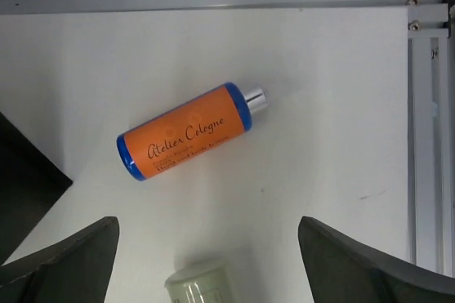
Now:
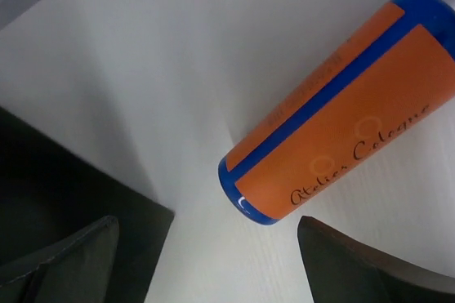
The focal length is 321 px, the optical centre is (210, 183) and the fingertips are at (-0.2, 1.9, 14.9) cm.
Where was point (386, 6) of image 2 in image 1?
[221, 85]
